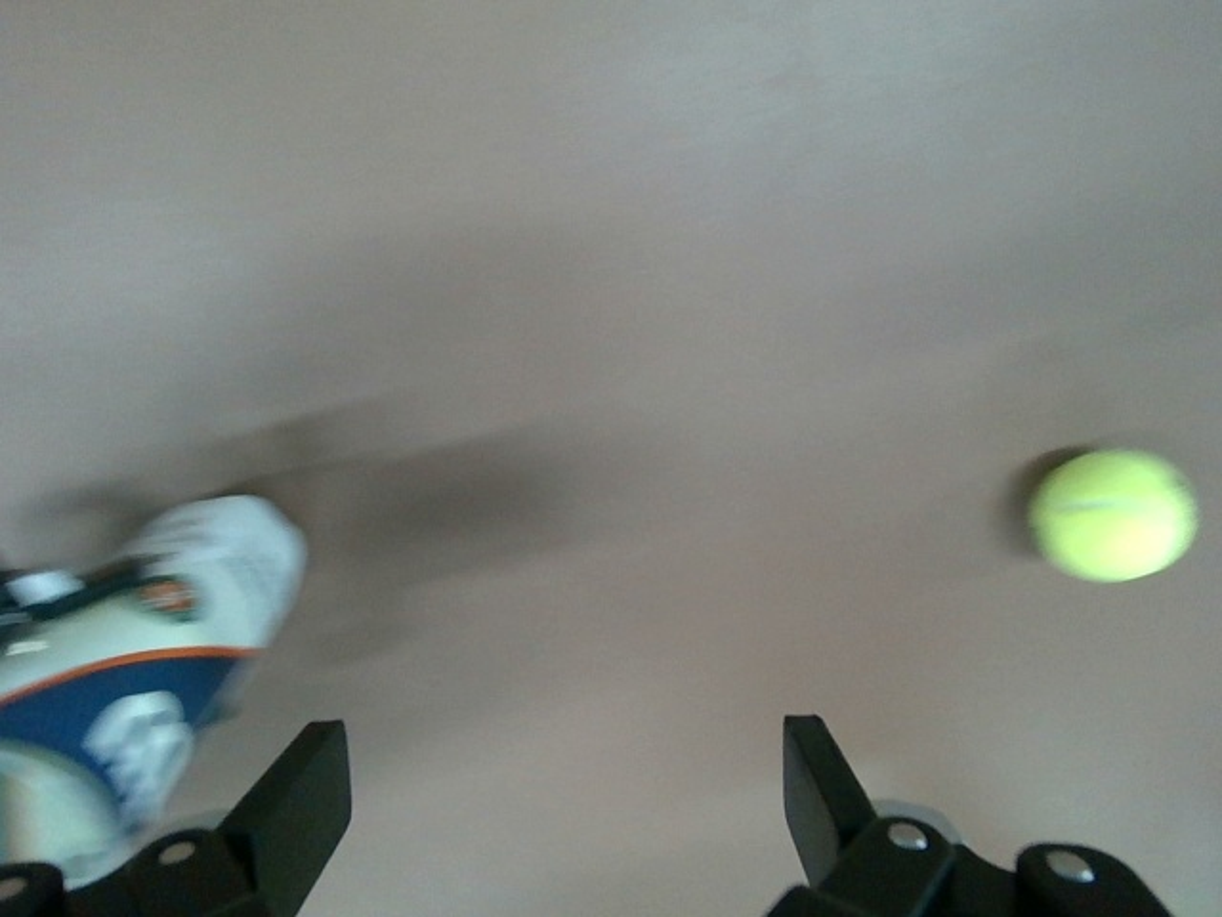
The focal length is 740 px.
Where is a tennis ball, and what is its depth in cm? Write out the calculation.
Position in the image: (1114, 514)
Edges: (1113, 451), (1113, 581)
Size in pixels = 581 - 451 = 130 px
Real size ≈ 6.8 cm
Depth = focal length × real size / size in pixels = 740 × 6.8 / 130 = 38.7 cm
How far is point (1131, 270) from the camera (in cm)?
37.5
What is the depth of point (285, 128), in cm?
33.6
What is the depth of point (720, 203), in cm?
35.6
